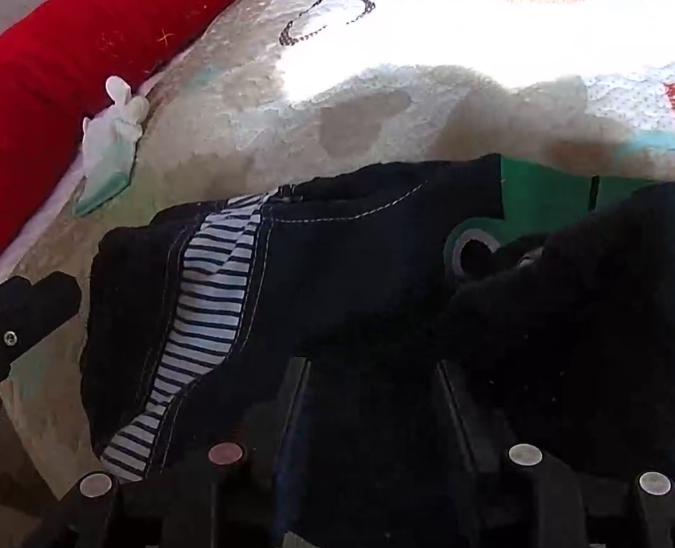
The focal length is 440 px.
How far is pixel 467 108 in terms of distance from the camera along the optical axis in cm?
23.0

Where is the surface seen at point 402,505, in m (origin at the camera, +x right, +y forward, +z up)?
(0.020, 0.128, -0.076)

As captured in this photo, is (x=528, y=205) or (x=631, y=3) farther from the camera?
(x=631, y=3)

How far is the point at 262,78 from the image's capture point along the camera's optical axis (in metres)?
0.347

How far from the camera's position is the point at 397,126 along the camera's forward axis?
24.4 cm

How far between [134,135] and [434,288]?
353mm

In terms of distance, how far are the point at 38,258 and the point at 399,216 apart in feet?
1.144

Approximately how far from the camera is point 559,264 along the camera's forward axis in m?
0.118

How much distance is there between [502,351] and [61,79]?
20.85 inches

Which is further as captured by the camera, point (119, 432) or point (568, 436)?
point (119, 432)

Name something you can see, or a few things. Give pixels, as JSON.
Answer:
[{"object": "pants", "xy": [630, 336]}]

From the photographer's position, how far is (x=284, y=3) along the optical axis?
464 millimetres

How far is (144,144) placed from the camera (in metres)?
0.376

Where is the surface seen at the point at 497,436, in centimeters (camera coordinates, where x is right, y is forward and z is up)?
(3.2, 8.1, -3.3)

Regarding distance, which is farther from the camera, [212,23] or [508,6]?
[212,23]

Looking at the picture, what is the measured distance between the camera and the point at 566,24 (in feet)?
0.783

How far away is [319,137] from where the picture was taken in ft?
0.883

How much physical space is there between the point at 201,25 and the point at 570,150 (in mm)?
532
